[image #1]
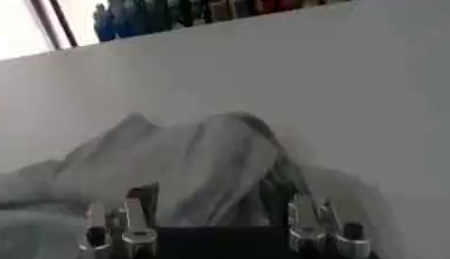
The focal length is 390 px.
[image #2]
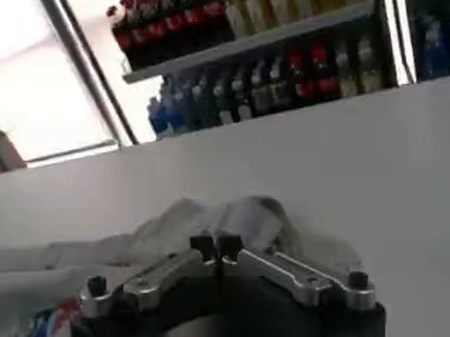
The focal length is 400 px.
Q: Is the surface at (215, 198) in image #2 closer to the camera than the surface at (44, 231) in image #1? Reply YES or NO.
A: NO
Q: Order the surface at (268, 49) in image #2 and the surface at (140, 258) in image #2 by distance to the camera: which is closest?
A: the surface at (140, 258) in image #2
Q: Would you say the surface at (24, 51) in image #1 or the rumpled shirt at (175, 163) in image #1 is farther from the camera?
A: the surface at (24, 51) in image #1
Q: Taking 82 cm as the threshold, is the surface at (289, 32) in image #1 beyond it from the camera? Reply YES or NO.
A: NO
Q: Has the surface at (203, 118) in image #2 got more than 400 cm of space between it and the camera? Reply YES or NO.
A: NO
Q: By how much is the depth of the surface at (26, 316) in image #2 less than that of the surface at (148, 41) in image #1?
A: 8.7 cm
